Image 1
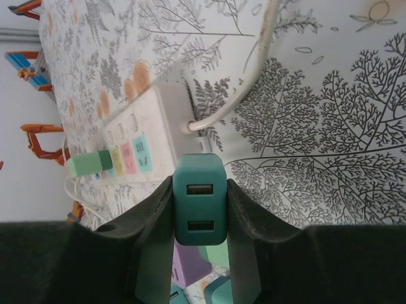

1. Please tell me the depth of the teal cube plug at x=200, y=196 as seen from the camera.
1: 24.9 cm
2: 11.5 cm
2: 11.5 cm
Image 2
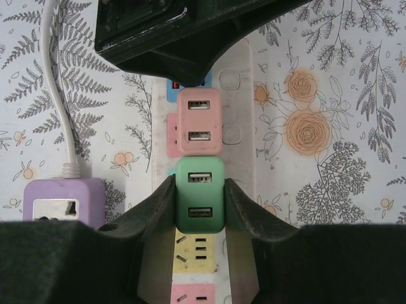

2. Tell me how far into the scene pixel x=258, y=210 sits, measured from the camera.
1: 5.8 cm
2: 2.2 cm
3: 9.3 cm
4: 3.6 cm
3: 9.3 cm
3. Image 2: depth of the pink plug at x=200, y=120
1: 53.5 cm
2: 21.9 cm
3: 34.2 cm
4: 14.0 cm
4: 14.0 cm
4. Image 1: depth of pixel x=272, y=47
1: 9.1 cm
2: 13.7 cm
2: 13.7 cm
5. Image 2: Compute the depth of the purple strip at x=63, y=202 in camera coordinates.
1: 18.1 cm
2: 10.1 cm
1: 18.1 cm
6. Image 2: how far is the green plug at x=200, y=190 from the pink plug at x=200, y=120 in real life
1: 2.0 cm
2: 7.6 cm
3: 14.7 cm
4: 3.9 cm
4: 3.9 cm
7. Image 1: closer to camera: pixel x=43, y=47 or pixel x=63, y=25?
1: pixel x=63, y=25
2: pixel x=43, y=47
1: pixel x=63, y=25
